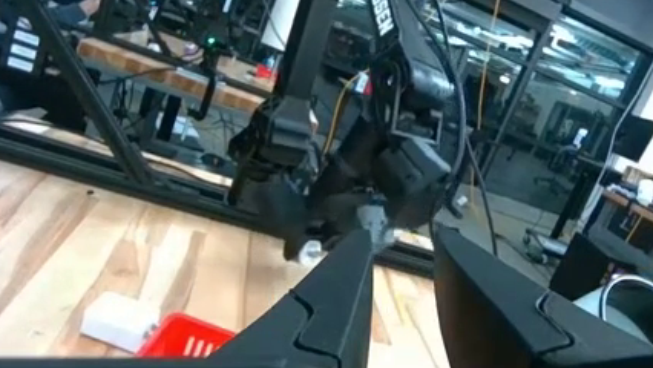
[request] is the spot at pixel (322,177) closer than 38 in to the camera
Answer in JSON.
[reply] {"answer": true}
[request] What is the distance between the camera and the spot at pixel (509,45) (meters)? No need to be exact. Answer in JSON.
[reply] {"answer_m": 4.49}
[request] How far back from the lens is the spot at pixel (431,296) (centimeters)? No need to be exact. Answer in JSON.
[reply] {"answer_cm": 69}
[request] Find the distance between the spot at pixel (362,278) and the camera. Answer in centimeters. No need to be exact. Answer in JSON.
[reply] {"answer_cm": 8}
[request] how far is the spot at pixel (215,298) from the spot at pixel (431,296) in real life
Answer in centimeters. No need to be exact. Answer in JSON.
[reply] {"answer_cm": 32}
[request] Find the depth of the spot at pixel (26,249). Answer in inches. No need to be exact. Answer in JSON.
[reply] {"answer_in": 19}
